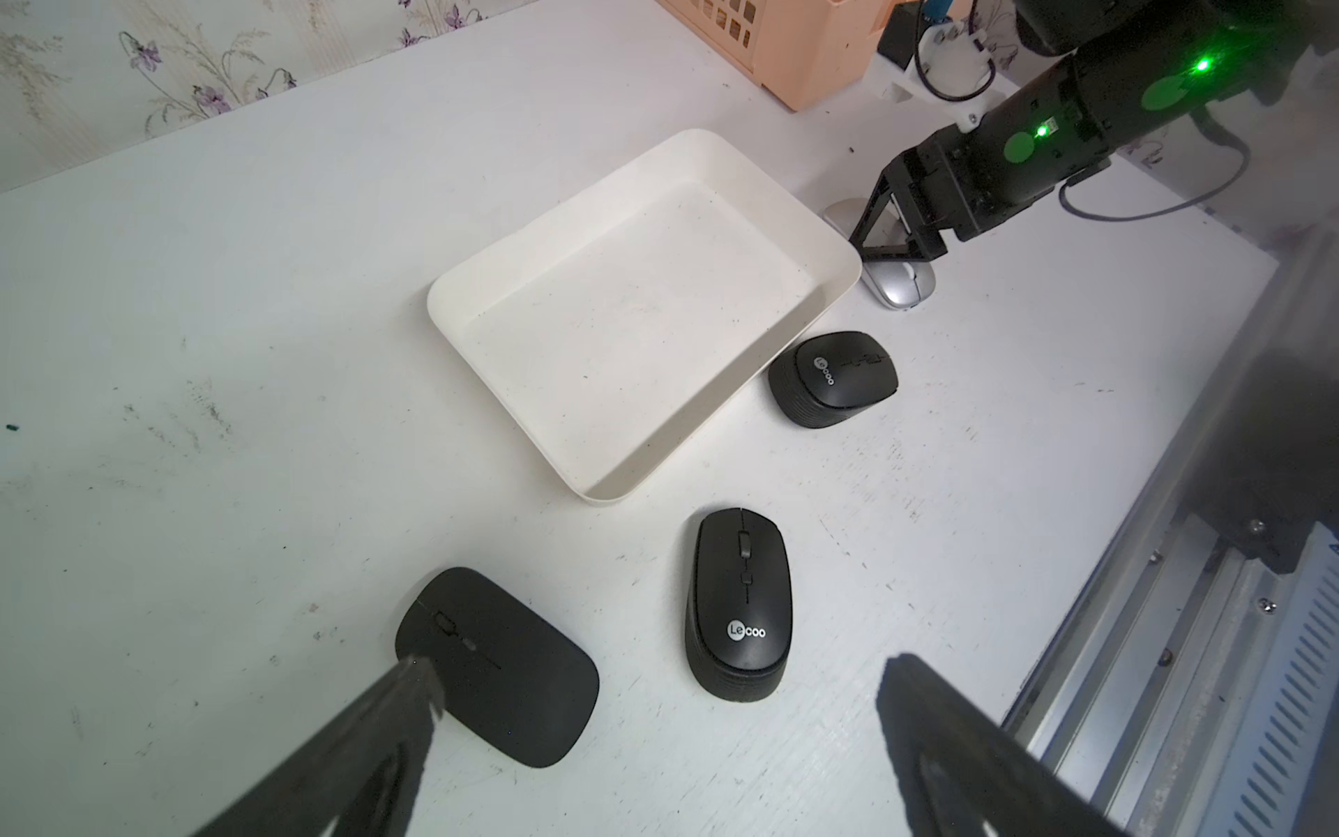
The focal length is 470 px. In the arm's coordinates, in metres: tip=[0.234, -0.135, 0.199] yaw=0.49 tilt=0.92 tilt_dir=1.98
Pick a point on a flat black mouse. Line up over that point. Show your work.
Flat black mouse: at (499, 665)
Spot straight below the gripper: (631, 663)
Offset right in the picture ~ -0.069 m
Offset up in the picture ~ 0.000 m
Picture right, in the arm's axes = (cos(yaw), sin(yaw)) = (cos(0.49), sin(0.49)) = (0.882, 0.471)
Picture up, in the arm's axes = (-sin(yaw), cos(yaw)) = (-0.471, 0.882)
Move = offset right * picture right + offset up * picture up = -0.069 * (0.882, 0.471) + 0.000 * (-0.471, 0.882) = (-0.061, -0.032) m
Target = tip + move = (0.234, -0.135) + (-0.061, -0.032) = (0.173, -0.167) m
Length of the move = sqrt((-0.061)**2 + (-0.032)**2) = 0.069 m
Lined up before the move (within 0.02 m)? 0.069 >= 0.02, so no
